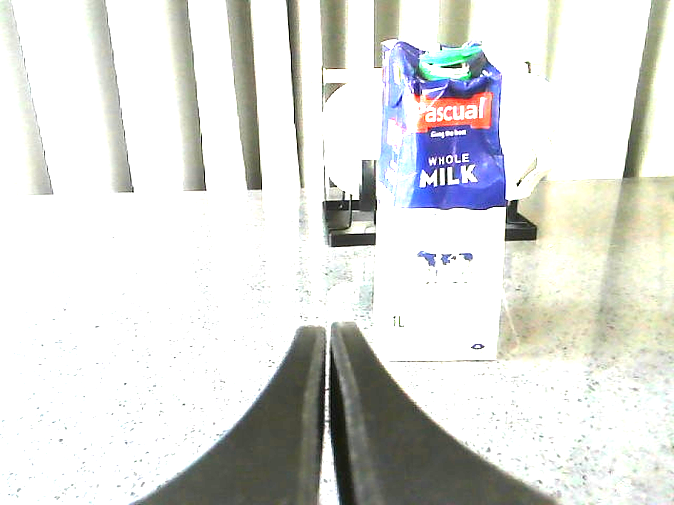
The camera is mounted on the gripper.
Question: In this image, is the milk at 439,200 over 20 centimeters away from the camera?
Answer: yes

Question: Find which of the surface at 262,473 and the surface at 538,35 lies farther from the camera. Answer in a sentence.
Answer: That's the surface at 538,35.

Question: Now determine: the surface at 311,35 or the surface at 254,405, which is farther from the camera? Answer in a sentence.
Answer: I think the surface at 311,35.

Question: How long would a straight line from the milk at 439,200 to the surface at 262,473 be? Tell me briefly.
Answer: Around 25.4 centimeters.

